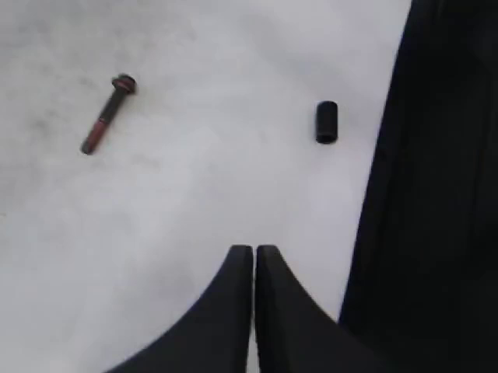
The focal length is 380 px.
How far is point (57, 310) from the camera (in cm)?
24.6
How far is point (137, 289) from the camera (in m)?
0.26
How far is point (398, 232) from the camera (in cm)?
28.3
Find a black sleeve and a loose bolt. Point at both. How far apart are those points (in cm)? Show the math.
Black sleeve: at (326, 121), depth: about 31.2 cm
Loose bolt: at (107, 116), depth: about 30.5 cm
Offset across the image: about 17.4 cm
Depth offset = 31.2 - 30.5 = 0.7 cm
Total distance = sqrt(offset across the image^2 + depth offset^2) = sqrt(17.4^2 + 0.7^2) = 17.4 cm
